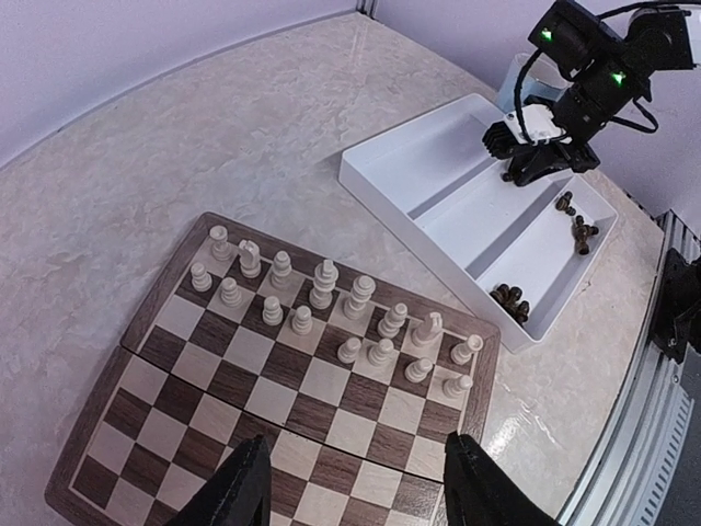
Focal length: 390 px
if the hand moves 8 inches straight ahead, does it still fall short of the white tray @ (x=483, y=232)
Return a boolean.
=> true
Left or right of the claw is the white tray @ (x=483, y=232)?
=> right
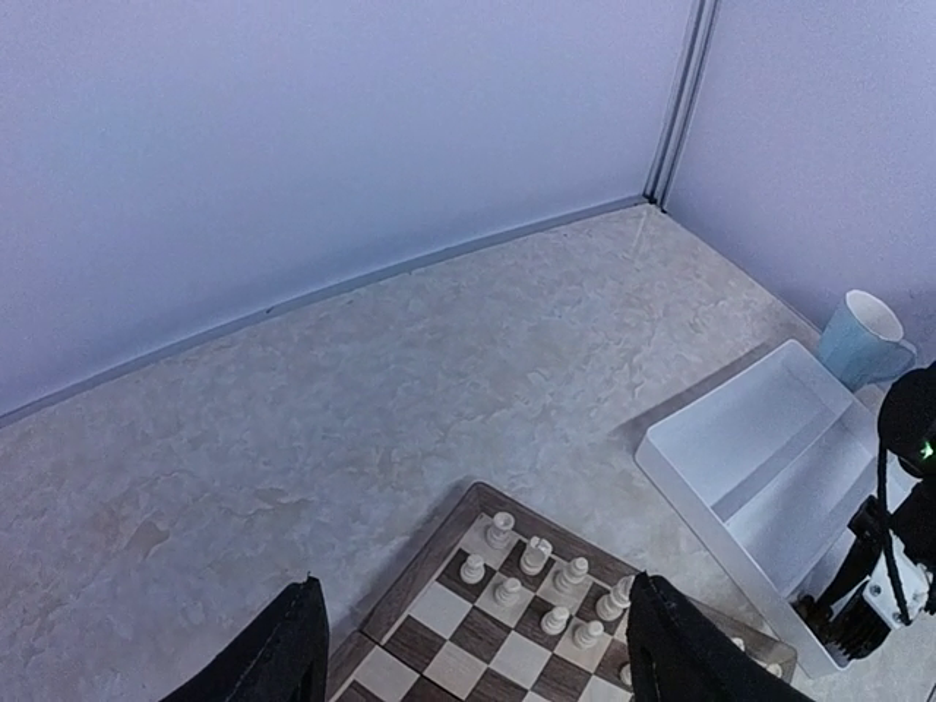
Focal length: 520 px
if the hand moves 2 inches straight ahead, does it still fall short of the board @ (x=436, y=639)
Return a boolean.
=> true
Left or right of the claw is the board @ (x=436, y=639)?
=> left
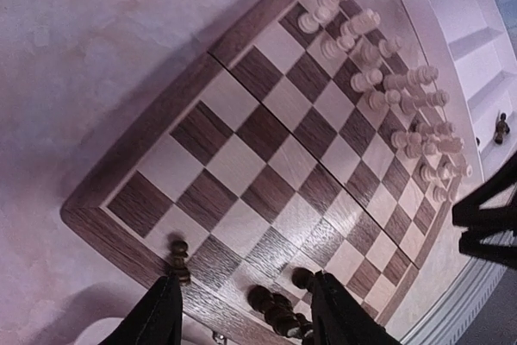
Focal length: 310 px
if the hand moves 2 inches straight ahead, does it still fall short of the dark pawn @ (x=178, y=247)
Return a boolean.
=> true
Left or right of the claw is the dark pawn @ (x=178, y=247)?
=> left
